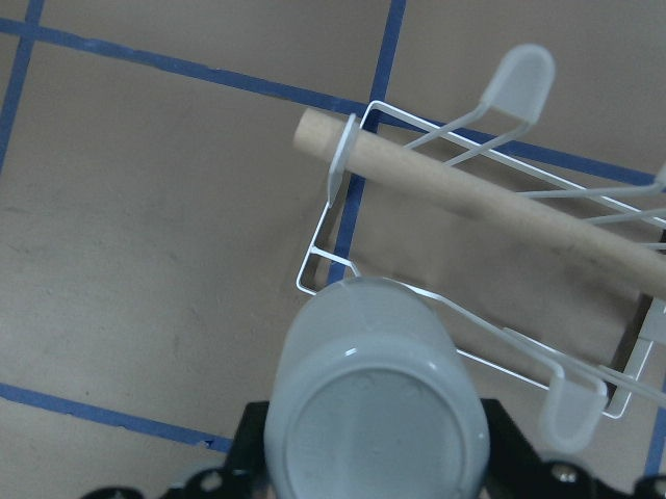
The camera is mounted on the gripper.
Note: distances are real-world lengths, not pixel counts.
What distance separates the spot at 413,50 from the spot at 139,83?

18.4 centimetres.

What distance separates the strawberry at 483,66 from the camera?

Not found.

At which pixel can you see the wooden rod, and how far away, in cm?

489,192, 15.1 centimetres

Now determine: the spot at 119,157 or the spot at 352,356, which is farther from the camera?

The spot at 119,157.

